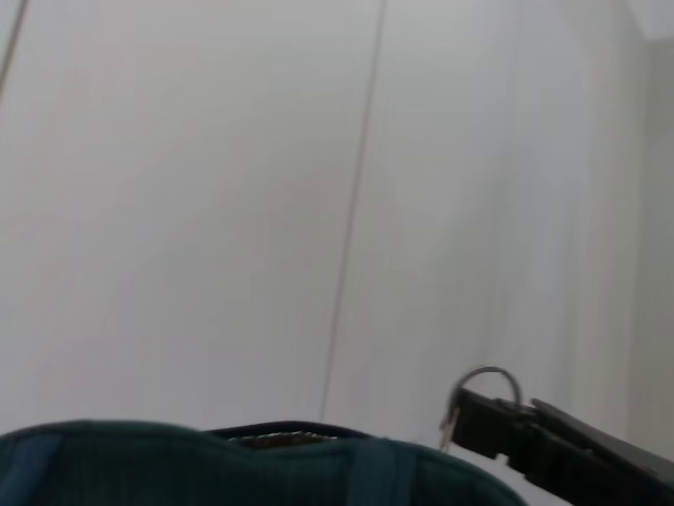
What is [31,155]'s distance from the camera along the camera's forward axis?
43.6 cm

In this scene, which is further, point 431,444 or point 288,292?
point 431,444

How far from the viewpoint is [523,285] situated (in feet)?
3.41

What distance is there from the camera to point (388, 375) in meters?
0.74

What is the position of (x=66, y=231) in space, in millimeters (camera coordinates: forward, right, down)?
(453, -184, -17)

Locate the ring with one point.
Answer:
(487, 382)

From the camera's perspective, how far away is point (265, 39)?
605 mm

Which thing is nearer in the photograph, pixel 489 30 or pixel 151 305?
pixel 151 305

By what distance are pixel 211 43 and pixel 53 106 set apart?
0.526 ft

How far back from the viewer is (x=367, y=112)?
28.47 inches

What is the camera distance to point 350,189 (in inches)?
27.39

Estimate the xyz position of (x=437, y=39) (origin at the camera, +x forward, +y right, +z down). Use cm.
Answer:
(84.3, 14.0, -28.3)

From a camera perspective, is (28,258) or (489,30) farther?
(489,30)

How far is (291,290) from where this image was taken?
24.45 inches

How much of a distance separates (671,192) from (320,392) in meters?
1.25

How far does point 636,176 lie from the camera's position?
1.53m

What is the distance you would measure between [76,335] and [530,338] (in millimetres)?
782

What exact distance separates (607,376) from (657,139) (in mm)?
641
